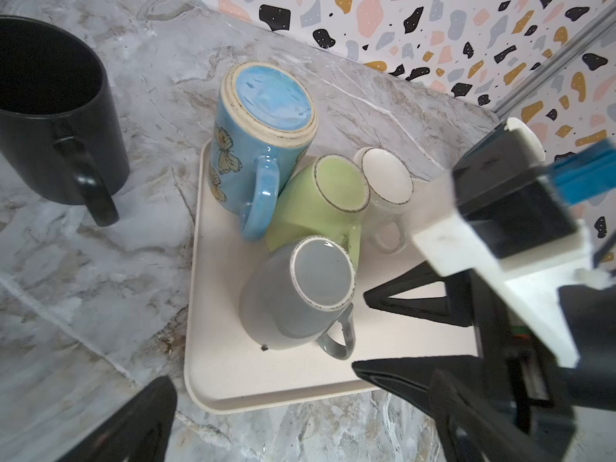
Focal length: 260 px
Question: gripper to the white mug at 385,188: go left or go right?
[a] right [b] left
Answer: [a] right

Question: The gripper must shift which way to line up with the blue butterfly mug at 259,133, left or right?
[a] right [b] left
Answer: [b] left

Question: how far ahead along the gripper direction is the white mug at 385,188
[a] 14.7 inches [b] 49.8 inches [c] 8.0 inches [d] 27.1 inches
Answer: [c] 8.0 inches

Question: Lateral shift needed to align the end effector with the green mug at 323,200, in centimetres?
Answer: right: 1.5 centimetres

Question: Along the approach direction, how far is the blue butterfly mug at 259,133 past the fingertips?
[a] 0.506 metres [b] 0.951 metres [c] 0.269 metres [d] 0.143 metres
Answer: [d] 0.143 metres

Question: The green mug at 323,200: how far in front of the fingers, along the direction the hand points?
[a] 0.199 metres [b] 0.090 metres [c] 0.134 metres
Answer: [c] 0.134 metres

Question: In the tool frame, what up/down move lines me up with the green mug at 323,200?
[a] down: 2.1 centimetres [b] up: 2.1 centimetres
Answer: [b] up: 2.1 centimetres

